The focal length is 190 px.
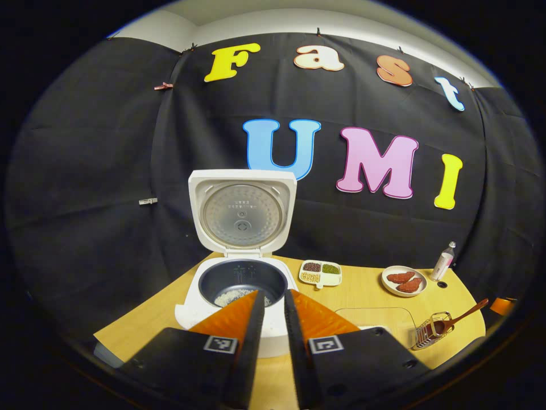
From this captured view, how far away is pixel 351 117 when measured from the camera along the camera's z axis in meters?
0.614

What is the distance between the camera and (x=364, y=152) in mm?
638

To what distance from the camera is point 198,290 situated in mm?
317

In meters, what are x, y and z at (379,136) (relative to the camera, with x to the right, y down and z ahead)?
(0.434, -0.321, 0.602)

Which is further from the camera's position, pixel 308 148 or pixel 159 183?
pixel 159 183

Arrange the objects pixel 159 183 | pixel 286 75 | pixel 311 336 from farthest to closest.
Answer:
pixel 159 183, pixel 286 75, pixel 311 336

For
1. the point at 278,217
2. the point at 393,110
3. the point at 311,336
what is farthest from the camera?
the point at 393,110

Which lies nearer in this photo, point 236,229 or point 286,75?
point 236,229

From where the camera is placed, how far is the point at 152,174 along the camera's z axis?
0.784m

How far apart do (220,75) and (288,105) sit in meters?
0.425

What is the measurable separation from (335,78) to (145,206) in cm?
114.7

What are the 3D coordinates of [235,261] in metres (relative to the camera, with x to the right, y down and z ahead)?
(-0.100, 0.169, 0.451)

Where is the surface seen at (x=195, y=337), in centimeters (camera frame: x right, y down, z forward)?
(-3.9, 7.5, 6.2)

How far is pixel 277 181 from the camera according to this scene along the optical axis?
15.79 inches

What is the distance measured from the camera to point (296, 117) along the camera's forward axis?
2.217 ft

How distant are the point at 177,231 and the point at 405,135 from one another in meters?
1.232

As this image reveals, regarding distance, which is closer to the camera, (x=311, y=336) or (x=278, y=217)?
(x=311, y=336)

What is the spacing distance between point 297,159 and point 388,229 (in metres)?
0.516

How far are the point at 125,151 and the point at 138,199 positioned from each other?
0.916ft

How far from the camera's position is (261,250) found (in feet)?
1.557

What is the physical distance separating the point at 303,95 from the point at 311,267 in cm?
78.9

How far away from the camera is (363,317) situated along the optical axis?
37.2cm

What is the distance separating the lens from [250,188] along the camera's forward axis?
0.407m
